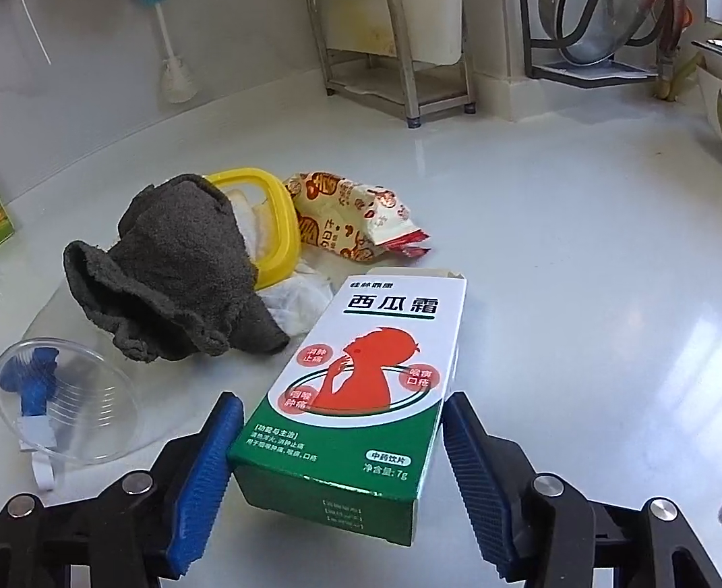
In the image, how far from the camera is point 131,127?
1.484 ft

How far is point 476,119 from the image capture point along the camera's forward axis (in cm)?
37.7

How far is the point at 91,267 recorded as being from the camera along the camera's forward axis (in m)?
0.14

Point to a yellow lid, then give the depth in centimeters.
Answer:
[273, 225], 21.6 centimeters

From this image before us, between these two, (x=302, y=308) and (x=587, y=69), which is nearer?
(x=302, y=308)

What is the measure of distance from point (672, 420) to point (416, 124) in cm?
33.3

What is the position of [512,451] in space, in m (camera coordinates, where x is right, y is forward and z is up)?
(0.035, 0.086, -0.035)

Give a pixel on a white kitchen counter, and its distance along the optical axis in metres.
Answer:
(576, 266), 0.201 metres

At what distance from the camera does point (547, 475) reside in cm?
7.4

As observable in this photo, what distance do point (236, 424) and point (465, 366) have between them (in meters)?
0.10

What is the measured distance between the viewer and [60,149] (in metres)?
0.42

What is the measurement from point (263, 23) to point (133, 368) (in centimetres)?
46.7

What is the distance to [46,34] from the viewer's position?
32.5 centimetres

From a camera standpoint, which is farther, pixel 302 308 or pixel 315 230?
pixel 315 230

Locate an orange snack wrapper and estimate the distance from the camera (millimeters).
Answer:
(354, 215), 220 millimeters

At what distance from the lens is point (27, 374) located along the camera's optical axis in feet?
0.52

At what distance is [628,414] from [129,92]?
22.92 inches

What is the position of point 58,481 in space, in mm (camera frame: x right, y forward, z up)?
(-143, 143, -88)

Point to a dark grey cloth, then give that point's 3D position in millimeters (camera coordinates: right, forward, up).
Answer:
(178, 273), at (-76, 163, 9)

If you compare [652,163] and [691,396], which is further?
[652,163]

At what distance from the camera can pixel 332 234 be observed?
0.765 ft
